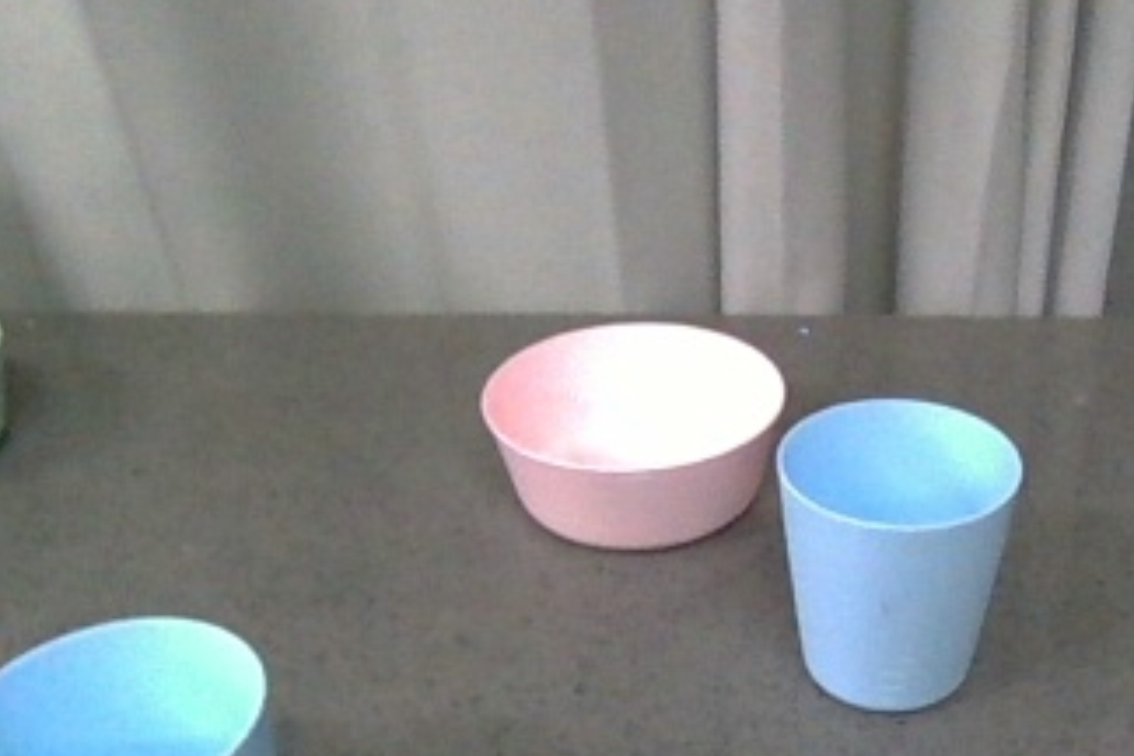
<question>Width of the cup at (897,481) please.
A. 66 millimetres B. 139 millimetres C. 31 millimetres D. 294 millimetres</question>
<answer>A. 66 millimetres</answer>
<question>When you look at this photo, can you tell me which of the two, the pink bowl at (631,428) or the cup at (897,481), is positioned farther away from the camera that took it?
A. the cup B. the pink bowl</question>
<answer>B. the pink bowl</answer>
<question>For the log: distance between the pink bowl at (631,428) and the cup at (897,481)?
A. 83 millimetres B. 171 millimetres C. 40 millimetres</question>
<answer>B. 171 millimetres</answer>
